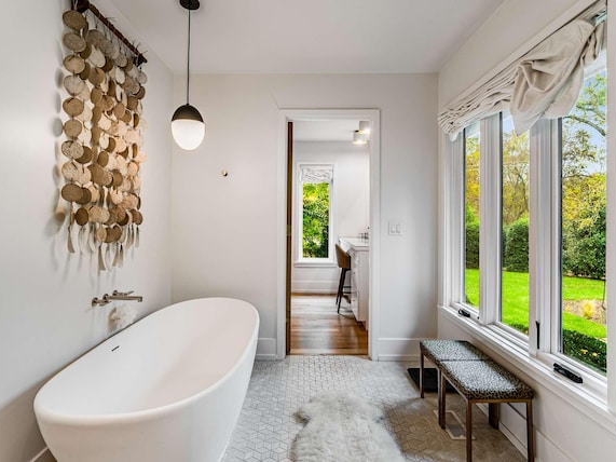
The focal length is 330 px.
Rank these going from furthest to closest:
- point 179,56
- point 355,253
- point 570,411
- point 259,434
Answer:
point 355,253 > point 179,56 > point 259,434 > point 570,411

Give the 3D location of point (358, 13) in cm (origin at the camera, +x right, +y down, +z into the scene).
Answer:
(31, -135, 206)

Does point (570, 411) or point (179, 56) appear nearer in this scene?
point (570, 411)

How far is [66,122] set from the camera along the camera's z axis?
1604 millimetres

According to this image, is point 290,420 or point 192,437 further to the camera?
point 290,420

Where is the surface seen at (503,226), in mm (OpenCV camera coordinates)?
(1227, -30, 2097)

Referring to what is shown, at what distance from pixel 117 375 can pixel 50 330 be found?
45 cm

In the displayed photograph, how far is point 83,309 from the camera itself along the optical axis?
1.77 metres

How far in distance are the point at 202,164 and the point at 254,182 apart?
0.48 metres

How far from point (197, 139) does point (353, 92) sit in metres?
1.55

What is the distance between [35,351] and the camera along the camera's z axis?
1.45 metres

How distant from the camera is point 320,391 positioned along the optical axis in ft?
7.66

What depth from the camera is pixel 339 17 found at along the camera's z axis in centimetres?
210

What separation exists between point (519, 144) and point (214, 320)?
7.78 ft

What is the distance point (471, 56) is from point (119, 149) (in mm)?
2427

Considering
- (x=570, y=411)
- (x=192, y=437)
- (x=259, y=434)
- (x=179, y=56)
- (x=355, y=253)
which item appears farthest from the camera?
(x=355, y=253)

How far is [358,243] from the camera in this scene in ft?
14.3

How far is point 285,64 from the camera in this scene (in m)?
2.73

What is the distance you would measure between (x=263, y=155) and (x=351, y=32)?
3.82ft

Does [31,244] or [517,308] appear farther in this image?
[517,308]

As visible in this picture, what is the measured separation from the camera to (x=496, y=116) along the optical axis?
2.16 m

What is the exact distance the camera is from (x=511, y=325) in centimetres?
202

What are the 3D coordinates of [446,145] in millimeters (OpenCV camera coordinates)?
(1155, -718, 2783)
